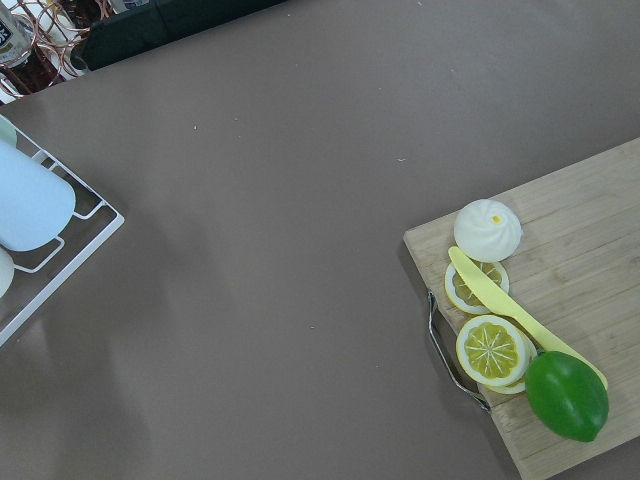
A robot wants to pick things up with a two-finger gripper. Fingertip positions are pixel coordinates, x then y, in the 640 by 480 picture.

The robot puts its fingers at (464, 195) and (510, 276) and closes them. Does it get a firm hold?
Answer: Yes

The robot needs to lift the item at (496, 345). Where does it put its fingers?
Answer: [[443, 352], [535, 309]]

